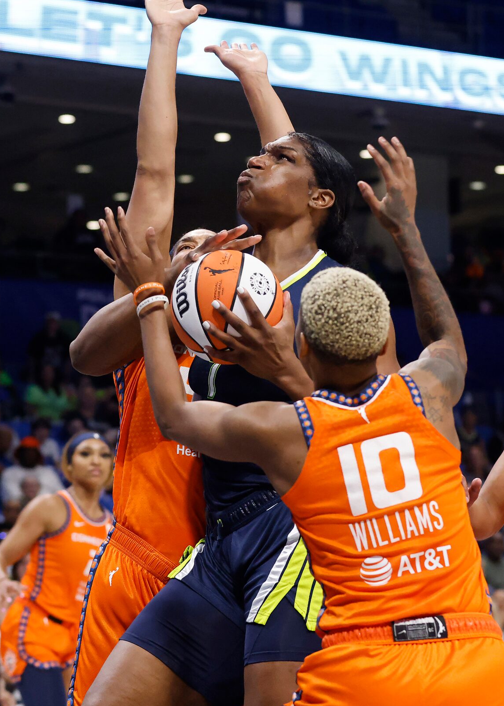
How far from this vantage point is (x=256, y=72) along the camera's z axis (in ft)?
13.9

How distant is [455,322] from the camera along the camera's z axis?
9.55 ft

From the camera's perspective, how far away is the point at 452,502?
2502mm

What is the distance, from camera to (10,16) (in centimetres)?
1110

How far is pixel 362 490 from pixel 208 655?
2.88ft

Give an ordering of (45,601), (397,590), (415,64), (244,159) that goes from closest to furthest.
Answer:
(397,590) → (45,601) → (415,64) → (244,159)

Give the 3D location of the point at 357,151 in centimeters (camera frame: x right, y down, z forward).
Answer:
(168, -319, 1687)

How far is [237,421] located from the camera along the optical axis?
2.52 meters

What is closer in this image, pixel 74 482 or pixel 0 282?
pixel 74 482

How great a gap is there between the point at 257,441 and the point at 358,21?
14.1 metres

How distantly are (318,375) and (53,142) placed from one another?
15346 mm

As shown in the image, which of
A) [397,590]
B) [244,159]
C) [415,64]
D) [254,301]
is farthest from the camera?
[244,159]

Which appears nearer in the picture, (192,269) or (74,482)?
(192,269)

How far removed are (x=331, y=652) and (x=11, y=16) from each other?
1002 cm

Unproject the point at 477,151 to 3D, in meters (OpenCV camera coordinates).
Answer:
(3.68, -3.28, 17.30)

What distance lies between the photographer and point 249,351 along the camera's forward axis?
2.79 metres

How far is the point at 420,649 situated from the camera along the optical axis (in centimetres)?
238

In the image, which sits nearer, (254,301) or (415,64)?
(254,301)

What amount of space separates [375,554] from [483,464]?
1144cm

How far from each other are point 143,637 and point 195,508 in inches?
21.7

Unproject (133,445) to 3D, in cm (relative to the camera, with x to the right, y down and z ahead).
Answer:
(-40, 31, 354)

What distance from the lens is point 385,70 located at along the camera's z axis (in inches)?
520

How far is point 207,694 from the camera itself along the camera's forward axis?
303 centimetres
